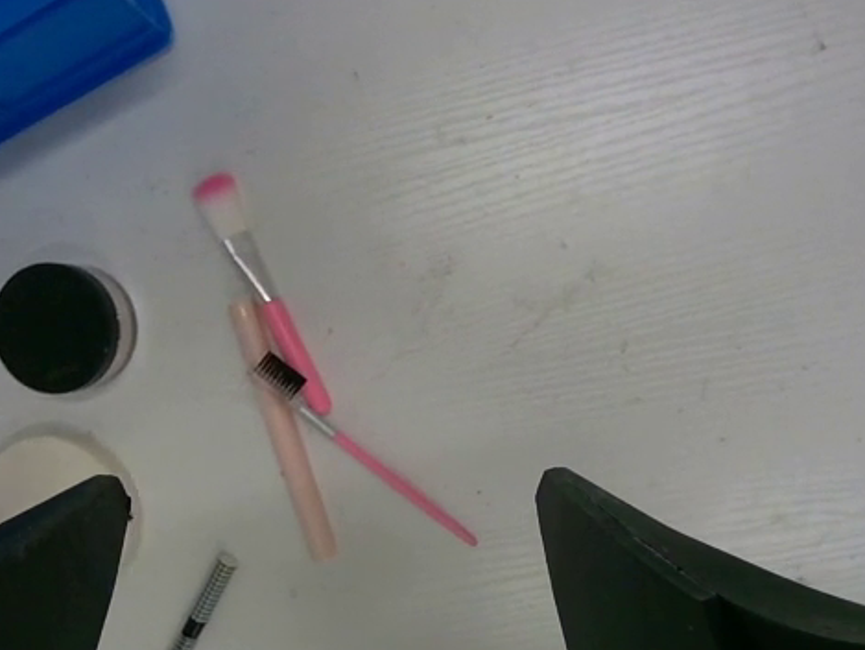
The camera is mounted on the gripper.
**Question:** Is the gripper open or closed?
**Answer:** It is open.

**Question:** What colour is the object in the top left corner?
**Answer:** The object in the top left corner is blue.

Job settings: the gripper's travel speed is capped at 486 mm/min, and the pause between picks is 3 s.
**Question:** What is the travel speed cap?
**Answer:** The travel speed is capped at 486 mm/min.

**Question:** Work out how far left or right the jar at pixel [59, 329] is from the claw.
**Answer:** 0.131 metres left

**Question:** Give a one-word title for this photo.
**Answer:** Brushes

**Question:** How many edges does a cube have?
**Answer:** A cube has 12 edges.

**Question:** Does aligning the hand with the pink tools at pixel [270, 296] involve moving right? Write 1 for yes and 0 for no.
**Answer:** 0

